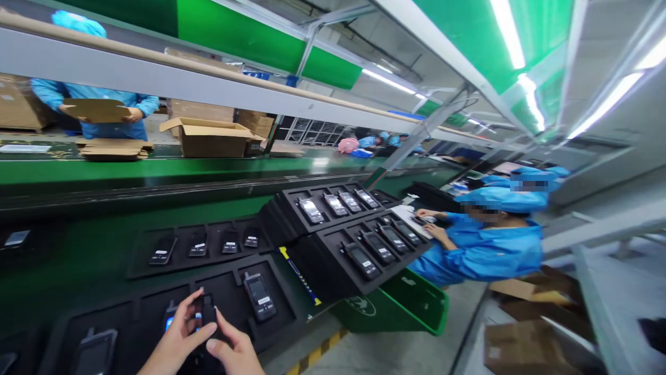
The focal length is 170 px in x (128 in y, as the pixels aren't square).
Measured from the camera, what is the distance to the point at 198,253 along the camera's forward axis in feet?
1.53

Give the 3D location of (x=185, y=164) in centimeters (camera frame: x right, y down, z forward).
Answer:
(-108.9, -24.1, 99.0)

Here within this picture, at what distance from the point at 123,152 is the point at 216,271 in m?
1.18

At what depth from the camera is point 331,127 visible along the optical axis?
5109 millimetres

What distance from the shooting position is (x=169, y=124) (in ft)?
2.76

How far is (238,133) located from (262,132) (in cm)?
270.8

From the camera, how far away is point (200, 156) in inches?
40.09

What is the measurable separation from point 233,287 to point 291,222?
1.014 ft

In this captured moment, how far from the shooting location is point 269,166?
5.555ft

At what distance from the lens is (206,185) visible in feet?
2.67

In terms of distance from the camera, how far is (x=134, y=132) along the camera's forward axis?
0.80 metres

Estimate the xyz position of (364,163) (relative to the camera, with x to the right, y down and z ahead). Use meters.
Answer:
(0.476, -0.537, 3.312)

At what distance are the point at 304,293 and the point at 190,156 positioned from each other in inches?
50.66

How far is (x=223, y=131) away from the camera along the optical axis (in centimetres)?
96.0

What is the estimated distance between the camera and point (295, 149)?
5.784ft

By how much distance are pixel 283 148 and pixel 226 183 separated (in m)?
0.92

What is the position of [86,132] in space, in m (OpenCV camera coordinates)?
(-1.742, -0.555, 0.614)
